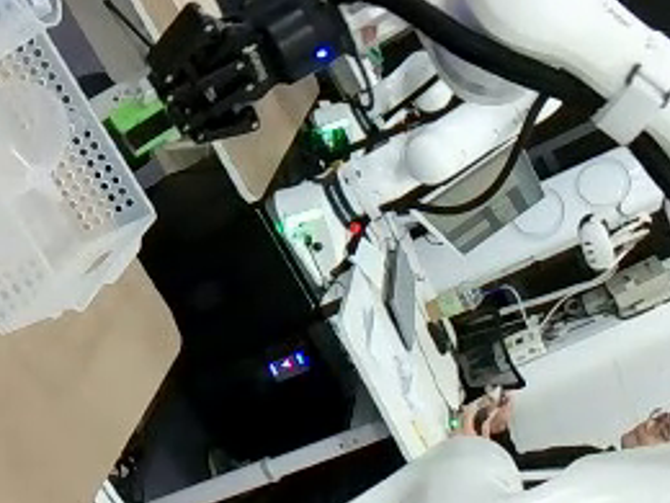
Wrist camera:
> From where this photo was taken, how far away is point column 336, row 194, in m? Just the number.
1.833
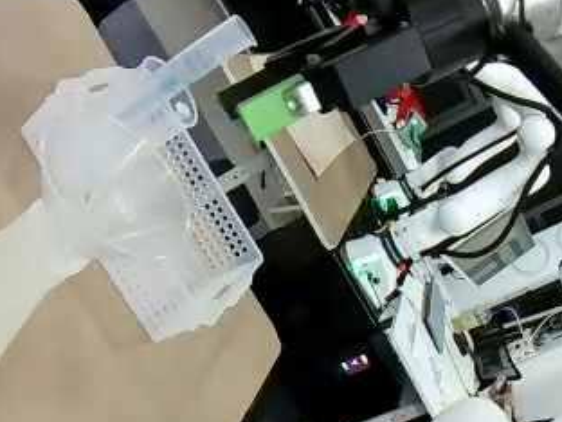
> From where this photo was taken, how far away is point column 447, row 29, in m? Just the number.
0.370
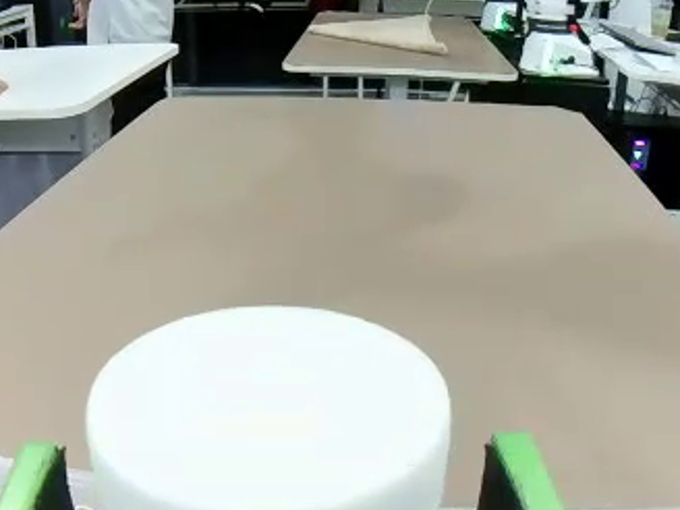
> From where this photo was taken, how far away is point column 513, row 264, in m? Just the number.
0.557
